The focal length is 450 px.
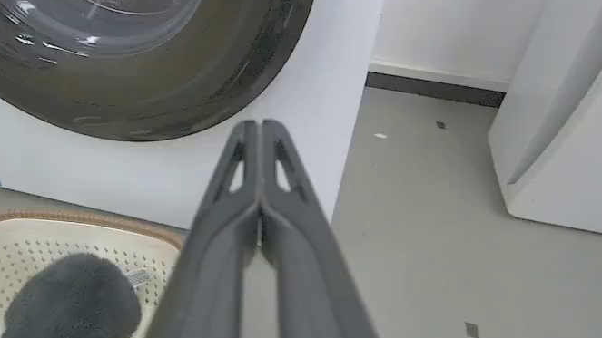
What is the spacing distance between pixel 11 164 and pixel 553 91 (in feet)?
2.68

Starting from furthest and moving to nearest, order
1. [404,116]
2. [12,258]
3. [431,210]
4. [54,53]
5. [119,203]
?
[404,116] > [431,210] > [119,203] > [12,258] > [54,53]

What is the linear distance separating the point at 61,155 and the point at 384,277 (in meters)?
0.51

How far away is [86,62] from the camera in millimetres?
470

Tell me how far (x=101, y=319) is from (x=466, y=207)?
61.3cm

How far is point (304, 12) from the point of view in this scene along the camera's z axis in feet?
1.20

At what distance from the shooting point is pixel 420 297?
0.69 m

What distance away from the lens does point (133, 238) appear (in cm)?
53.6

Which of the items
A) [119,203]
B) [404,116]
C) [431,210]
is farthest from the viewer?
[404,116]

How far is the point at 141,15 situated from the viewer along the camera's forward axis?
474 millimetres

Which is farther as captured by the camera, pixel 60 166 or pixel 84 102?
pixel 60 166

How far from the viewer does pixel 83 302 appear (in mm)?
487

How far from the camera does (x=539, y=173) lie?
72.7cm

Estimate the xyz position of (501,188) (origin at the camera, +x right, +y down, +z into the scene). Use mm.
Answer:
(349, 31, 834)

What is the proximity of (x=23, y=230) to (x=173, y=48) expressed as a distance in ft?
1.00

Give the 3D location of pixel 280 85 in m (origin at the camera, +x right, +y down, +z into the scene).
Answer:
(-0.022, -0.090, 0.473)

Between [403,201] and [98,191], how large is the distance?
20.04 inches

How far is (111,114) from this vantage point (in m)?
0.48

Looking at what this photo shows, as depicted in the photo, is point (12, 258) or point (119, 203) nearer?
point (12, 258)

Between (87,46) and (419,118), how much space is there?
2.355 feet

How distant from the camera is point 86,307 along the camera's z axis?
487 mm

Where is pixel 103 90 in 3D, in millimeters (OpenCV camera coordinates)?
(-221, -87, 473)

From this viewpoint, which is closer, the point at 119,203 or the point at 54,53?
the point at 54,53
